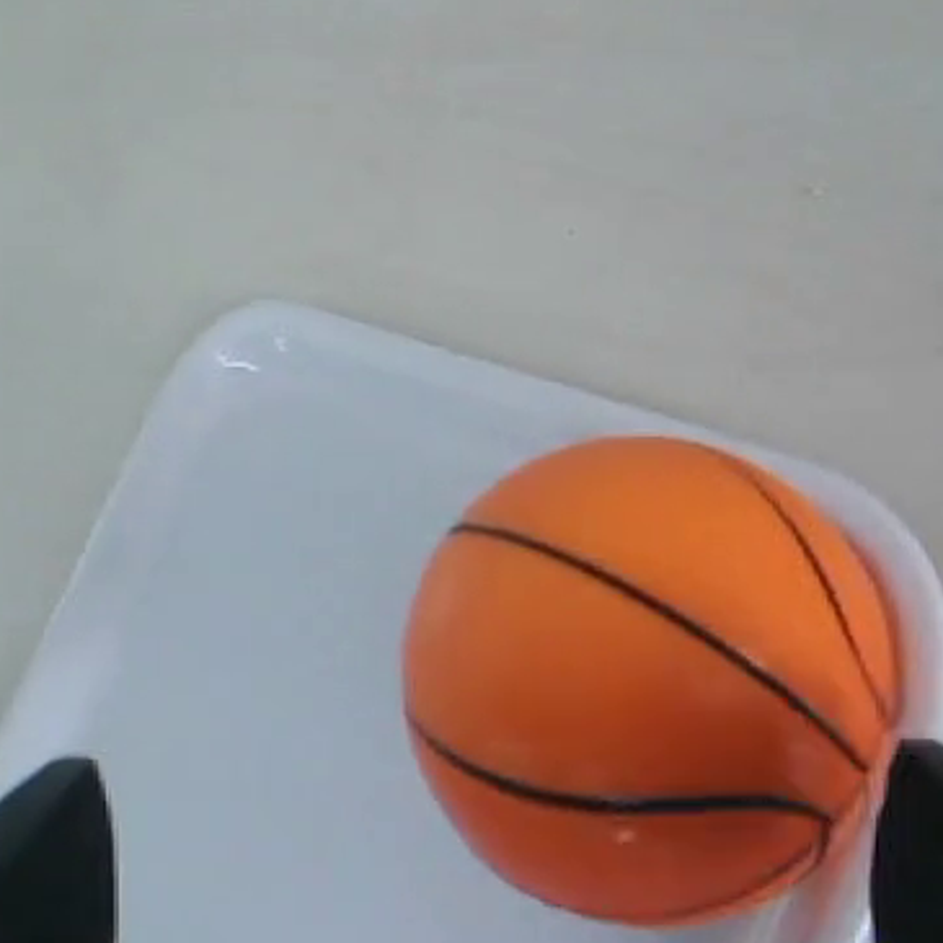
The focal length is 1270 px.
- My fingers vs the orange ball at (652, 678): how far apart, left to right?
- 0.7 inches to the right.
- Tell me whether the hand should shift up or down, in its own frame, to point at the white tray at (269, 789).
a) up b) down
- b
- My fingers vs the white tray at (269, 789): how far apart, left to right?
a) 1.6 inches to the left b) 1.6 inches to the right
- a
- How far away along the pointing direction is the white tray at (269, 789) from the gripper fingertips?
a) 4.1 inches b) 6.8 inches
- a
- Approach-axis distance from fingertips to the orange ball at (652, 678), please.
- 0.6 inches.
